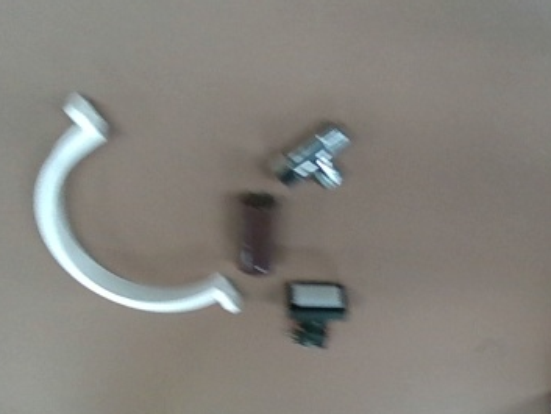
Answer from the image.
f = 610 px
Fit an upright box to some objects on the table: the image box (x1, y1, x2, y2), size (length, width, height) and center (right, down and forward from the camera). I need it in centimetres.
white curved plastic part: [34, 94, 242, 312], [19.8, 9.9, 1.9], [-11.9, 2.2, 48.7] cm
silver metal connector: [272, 123, 351, 189], [5.4, 4.6, 1.8], [2.8, -4.1, 46.1] cm
dark brown cylinder: [239, 192, 276, 275], [6.0, 2.5, 2.3], [-1.4, 2.0, 48.7] cm

